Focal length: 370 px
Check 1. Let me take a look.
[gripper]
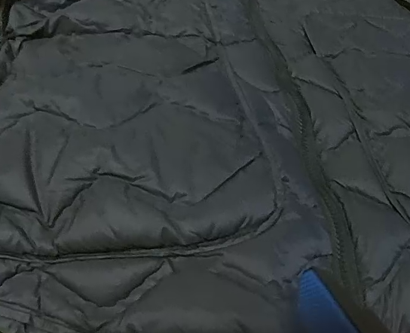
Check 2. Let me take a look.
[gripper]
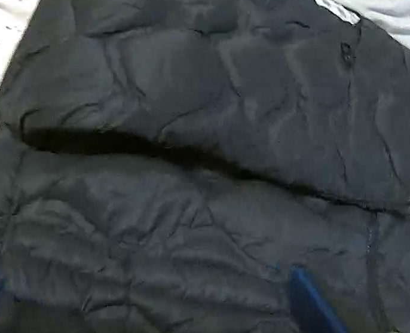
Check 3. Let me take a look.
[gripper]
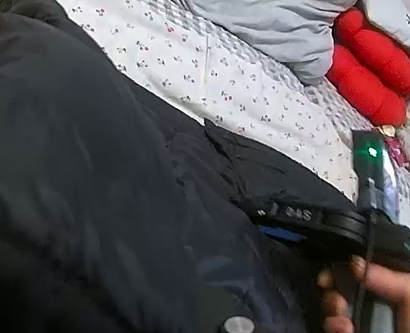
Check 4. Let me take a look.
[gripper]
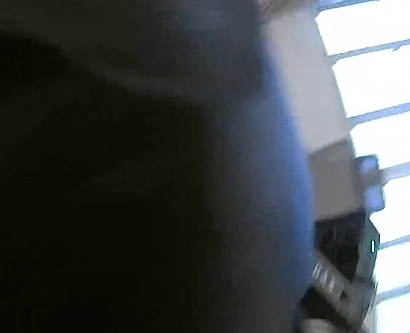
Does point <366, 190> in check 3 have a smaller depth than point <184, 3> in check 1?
Yes

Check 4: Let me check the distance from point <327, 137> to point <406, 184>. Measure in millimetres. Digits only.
637

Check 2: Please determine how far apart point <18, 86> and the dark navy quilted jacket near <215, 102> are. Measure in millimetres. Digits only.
124

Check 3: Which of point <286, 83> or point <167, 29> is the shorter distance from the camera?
point <167, 29>

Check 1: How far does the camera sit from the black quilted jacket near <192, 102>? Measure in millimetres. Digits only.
250

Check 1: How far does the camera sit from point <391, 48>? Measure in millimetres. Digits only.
353

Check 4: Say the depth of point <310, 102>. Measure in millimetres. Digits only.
2243

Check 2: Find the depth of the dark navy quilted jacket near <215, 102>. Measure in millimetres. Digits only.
231

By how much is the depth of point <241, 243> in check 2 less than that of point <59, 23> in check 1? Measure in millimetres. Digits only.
65

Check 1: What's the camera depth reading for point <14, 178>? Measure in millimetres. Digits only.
195

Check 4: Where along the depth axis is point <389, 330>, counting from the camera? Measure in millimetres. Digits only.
2225

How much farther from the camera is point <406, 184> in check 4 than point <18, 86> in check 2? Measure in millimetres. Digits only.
1992

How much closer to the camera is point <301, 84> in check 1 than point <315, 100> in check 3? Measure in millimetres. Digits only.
616

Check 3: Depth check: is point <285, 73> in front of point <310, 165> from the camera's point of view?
No

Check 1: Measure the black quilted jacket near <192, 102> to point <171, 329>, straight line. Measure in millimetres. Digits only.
149

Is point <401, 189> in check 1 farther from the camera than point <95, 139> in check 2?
Yes

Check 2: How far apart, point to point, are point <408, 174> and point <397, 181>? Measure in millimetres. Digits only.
26

